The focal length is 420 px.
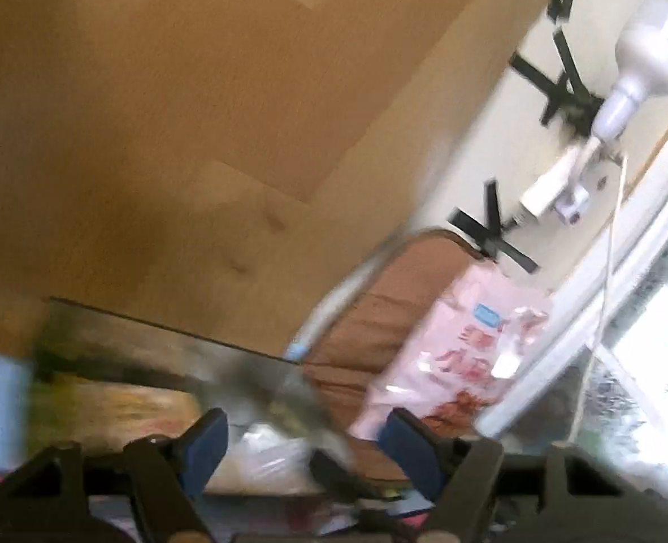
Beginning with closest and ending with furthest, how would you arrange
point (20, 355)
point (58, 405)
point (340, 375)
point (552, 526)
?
1. point (552, 526)
2. point (58, 405)
3. point (20, 355)
4. point (340, 375)

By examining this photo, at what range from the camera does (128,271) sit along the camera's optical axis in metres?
0.30

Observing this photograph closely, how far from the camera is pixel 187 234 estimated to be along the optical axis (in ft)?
0.99

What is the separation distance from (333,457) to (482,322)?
0.21 metres

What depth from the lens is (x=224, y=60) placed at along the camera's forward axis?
0.757ft

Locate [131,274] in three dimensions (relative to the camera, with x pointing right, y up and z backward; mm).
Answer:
(-156, 1, -300)

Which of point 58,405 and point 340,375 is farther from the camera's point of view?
point 340,375

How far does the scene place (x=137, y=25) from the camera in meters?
0.20

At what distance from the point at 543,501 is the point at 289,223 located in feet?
0.95

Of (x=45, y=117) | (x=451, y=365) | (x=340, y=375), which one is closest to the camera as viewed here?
(x=45, y=117)

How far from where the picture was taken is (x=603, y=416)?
0.56 m

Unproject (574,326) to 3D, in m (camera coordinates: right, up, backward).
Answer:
(0.408, -0.082, -0.624)

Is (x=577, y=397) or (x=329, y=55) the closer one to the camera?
(x=329, y=55)

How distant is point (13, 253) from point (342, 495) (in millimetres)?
278

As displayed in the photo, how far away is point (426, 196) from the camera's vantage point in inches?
14.97

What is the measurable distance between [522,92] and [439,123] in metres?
0.12

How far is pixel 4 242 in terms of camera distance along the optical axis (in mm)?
228

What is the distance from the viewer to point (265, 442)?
0.756 ft

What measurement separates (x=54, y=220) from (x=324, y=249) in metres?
0.22

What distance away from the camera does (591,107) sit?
0.37m

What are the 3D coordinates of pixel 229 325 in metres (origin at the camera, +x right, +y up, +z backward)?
(-0.099, -0.050, -0.386)

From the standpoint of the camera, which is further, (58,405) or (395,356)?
(395,356)

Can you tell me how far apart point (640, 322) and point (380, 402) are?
0.49 meters
